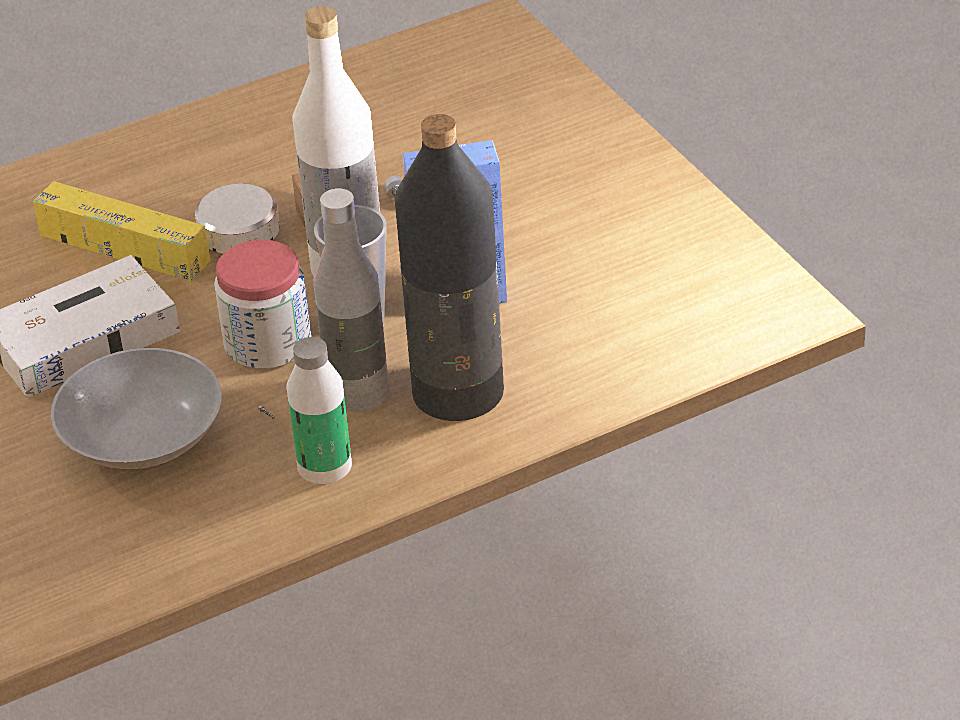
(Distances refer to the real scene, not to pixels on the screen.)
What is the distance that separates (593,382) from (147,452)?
42.8cm

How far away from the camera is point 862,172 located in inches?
153.97

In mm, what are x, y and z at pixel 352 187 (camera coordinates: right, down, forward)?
(-124, -168, 2353)

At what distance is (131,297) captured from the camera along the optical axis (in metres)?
2.38

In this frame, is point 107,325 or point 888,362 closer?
point 107,325

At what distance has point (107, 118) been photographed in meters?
4.13

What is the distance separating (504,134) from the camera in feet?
8.59

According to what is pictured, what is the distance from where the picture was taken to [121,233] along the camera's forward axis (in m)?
2.46

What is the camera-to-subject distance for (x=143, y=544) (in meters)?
2.17

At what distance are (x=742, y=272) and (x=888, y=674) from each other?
0.88 m

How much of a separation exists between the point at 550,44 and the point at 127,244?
57.8cm

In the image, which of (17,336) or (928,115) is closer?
(17,336)

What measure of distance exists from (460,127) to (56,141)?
1.62m

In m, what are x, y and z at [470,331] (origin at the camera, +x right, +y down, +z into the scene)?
(-0.009, -0.026, 2.205)

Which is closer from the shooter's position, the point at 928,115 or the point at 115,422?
the point at 115,422

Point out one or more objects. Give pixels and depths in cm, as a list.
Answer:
- jar (261,303): 228.7 cm
- bowl (136,407): 230.3 cm

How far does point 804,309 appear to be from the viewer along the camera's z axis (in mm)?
2371

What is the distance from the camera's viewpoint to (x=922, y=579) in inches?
126.84
